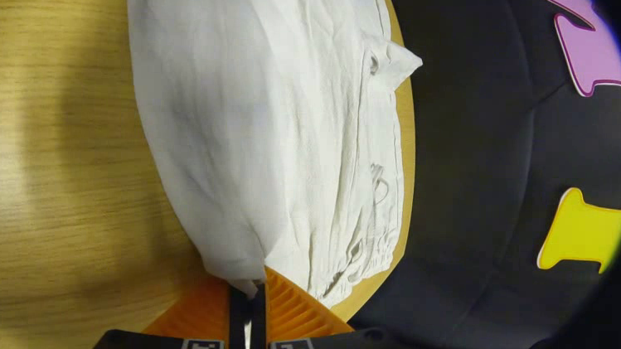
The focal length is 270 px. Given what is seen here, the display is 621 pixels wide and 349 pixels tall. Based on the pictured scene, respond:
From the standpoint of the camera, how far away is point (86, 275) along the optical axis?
0.073m

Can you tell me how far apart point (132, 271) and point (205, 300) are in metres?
0.036

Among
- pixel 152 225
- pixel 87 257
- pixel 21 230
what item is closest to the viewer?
pixel 21 230

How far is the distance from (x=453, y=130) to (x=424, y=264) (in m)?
0.298

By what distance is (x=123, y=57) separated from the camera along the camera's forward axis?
0.077m

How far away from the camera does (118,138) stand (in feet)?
0.272

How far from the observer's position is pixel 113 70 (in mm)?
75

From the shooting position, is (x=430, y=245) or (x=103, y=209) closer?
(x=103, y=209)

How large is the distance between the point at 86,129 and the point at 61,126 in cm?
1.0

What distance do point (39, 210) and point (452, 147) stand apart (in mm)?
533

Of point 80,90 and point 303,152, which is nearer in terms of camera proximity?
point 80,90

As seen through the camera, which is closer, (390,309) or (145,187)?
(145,187)

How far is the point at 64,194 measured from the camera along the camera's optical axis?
0.216 ft

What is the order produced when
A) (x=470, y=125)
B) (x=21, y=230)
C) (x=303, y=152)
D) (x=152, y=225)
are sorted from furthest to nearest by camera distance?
1. (x=470, y=125)
2. (x=303, y=152)
3. (x=152, y=225)
4. (x=21, y=230)

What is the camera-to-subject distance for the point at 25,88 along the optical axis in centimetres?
4.6

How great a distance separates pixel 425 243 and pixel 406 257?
5.8 cm

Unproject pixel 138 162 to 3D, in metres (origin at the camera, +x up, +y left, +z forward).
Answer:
(0.004, 0.069, 0.092)

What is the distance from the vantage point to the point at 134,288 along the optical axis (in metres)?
0.092

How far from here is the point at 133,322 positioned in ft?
0.296

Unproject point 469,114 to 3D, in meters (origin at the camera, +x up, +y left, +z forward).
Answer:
(0.107, -0.293, 0.407)

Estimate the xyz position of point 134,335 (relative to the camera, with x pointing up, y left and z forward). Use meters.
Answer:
(-0.062, 0.050, 0.057)

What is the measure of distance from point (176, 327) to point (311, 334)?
0.160 ft

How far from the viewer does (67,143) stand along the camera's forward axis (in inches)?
2.57
